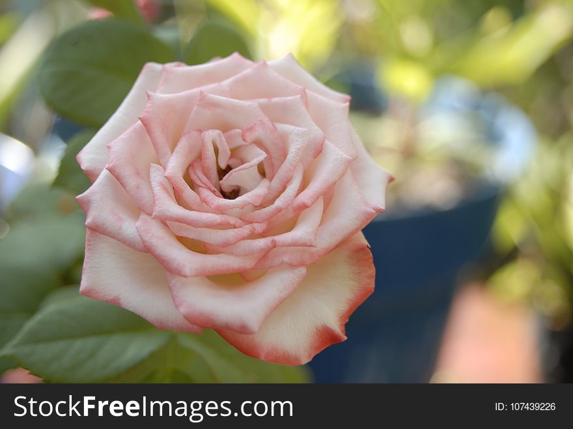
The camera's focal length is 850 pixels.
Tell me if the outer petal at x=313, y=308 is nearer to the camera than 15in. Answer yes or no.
Yes.
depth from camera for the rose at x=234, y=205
Looks like 24.1cm.
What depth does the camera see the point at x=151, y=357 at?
The depth is 30.1cm.
